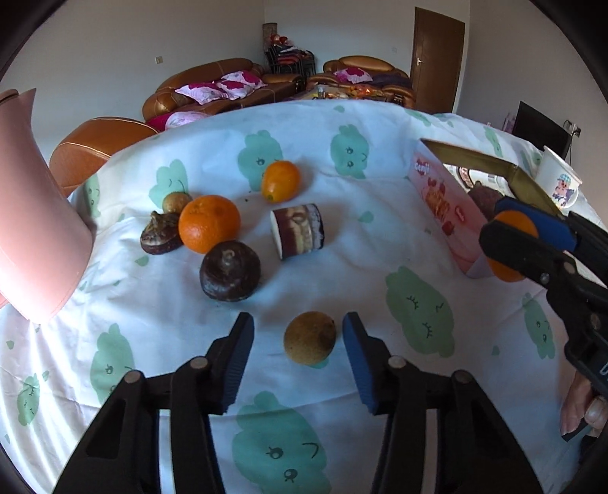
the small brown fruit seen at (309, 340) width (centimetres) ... 2.6
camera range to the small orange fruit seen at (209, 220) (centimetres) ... 14.7
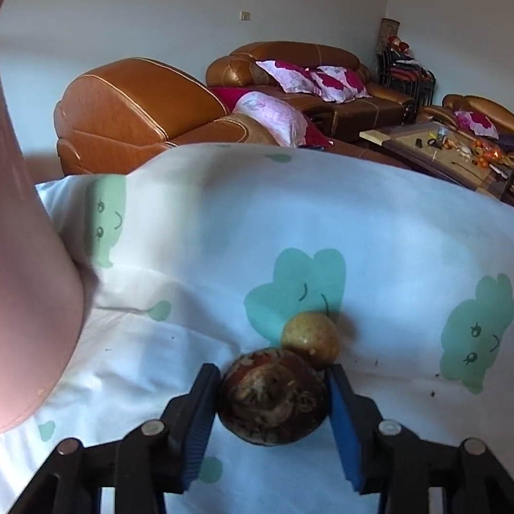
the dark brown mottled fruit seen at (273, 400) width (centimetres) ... 4.0
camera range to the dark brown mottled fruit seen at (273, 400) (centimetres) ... 9.6
